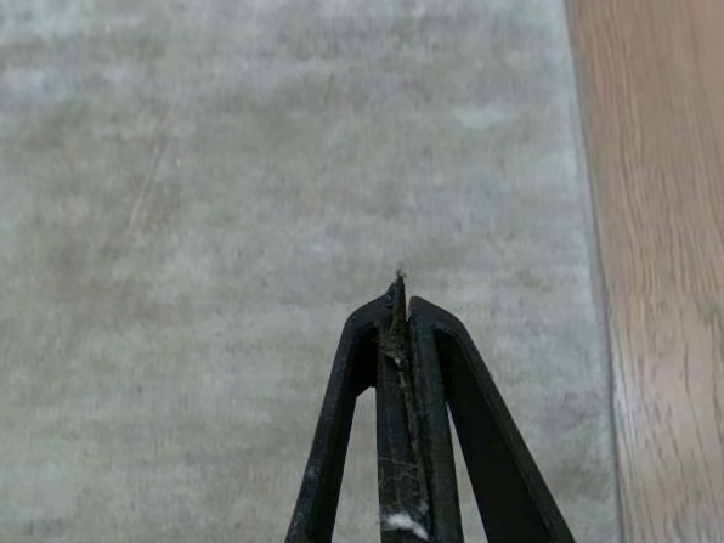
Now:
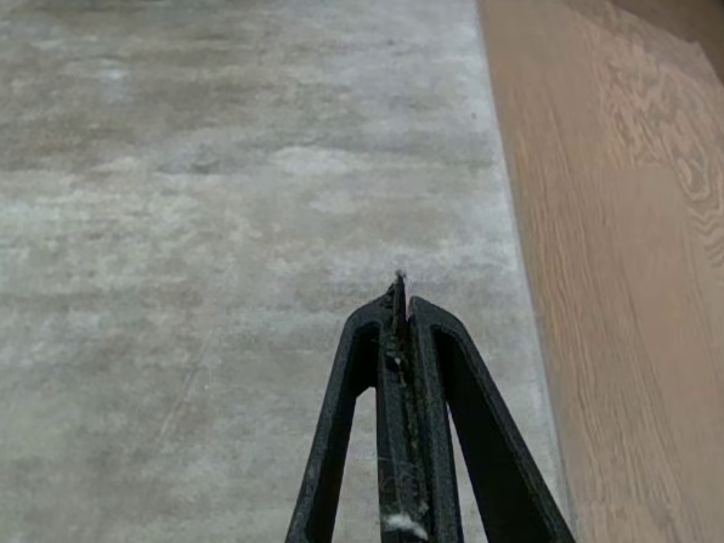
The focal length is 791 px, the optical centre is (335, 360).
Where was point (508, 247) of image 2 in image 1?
out of view
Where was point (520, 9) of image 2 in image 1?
out of view
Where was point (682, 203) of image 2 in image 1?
out of view
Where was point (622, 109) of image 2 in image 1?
out of view
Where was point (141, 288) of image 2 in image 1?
[90, 34]
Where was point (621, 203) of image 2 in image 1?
out of view
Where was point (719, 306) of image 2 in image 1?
out of view
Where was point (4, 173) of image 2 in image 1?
out of view
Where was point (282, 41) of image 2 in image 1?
out of view
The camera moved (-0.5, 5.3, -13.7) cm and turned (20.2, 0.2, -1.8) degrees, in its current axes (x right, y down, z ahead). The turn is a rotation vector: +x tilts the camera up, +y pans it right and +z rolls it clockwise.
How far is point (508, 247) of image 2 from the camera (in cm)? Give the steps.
Same point in image 1: out of view, so can't triangulate
Depth ≈ 114.3 cm
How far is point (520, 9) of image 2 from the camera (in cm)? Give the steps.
Same point in image 1: out of view, so can't triangulate
Depth ≈ 163.0 cm
